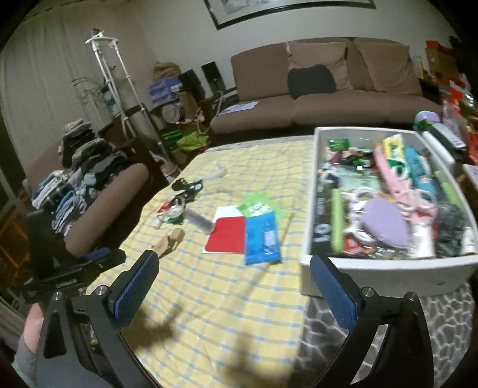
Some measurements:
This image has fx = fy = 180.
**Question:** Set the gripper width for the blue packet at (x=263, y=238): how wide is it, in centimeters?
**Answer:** 6.4cm

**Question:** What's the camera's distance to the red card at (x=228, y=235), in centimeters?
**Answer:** 38.8cm

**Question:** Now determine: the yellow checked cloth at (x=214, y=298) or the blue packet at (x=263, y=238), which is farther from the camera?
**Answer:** the blue packet

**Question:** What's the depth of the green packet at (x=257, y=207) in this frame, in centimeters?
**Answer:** 42.0cm

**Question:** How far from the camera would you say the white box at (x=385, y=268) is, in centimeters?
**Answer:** 13.5cm

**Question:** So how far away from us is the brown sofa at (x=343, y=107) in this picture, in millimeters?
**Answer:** 857mm

